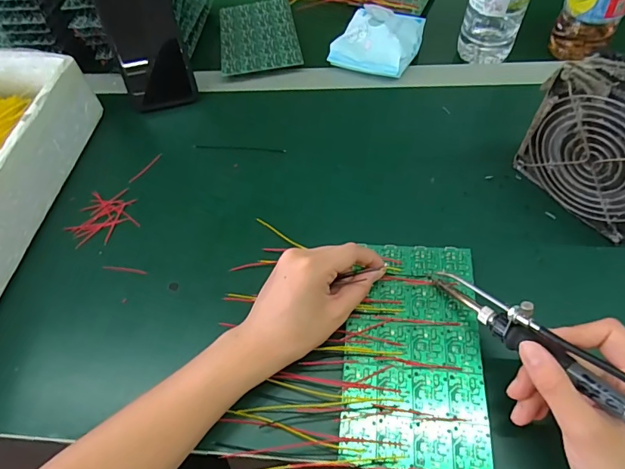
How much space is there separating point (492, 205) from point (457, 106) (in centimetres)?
13.9

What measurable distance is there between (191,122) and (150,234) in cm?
16.2

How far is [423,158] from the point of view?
448 millimetres

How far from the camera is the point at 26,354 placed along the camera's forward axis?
0.368 m

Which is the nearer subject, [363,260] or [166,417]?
[166,417]

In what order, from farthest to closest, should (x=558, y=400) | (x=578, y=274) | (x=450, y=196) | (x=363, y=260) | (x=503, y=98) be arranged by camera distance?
(x=503, y=98)
(x=450, y=196)
(x=578, y=274)
(x=363, y=260)
(x=558, y=400)

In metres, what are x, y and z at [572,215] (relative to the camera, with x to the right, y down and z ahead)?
(0.239, -0.017, 0.397)

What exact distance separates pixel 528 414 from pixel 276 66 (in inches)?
17.45

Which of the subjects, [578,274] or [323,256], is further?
[578,274]

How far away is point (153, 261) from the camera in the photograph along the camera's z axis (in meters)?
0.400

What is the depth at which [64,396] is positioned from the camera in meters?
0.349

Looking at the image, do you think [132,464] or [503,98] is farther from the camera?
[503,98]

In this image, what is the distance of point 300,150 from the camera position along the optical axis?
45.8 cm

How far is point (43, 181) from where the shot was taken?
16.78 inches

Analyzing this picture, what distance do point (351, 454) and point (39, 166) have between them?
39.3cm

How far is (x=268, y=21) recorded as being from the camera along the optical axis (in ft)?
1.923

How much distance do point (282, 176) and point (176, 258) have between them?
135 mm

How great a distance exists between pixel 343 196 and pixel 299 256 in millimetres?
125

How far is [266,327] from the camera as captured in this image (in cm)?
31.0

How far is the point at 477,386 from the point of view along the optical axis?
12.30 inches

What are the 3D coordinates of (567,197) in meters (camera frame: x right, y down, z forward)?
(0.233, -0.034, 0.392)

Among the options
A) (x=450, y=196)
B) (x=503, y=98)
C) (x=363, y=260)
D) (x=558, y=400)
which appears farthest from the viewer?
(x=503, y=98)

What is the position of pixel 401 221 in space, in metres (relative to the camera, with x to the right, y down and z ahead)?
(0.084, -0.013, 0.402)
